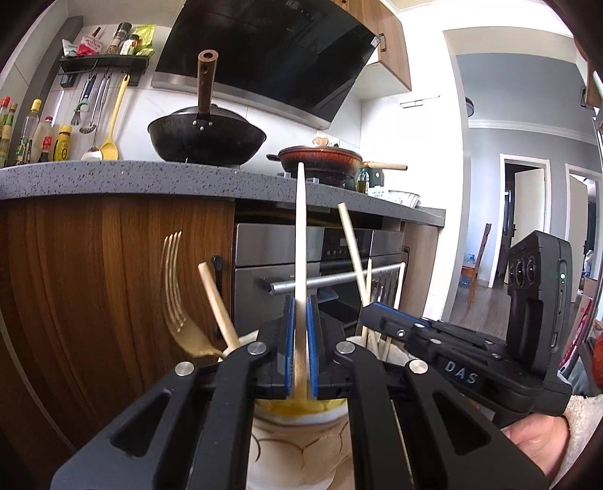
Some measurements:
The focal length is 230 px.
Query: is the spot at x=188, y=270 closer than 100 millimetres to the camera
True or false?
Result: false
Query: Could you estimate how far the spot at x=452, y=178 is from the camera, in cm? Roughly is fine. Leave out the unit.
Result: 93
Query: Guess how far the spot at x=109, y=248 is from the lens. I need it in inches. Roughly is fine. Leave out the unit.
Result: 10
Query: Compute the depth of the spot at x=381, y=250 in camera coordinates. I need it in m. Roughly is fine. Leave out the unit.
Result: 0.67
